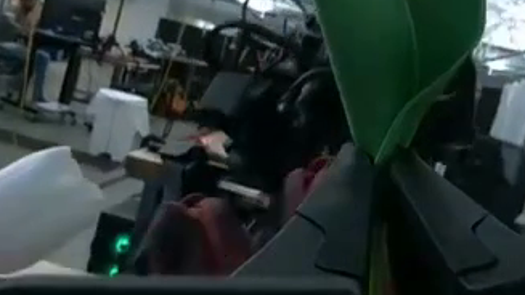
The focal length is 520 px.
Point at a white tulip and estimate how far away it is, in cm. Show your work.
Pixel: (32, 204)
Edge pixels: (2, 168), (51, 253)
Apparent span = sqrt((51 - 2)**2 + (253 - 168)**2) = 98 px
Actual span ~ 3.4 cm
Distance from the camera = focal length * actual span / apparent span = 520 * 3.4 / 98 = 18.0 cm
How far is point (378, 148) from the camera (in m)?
0.103
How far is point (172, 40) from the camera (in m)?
5.359
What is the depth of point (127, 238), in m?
1.988
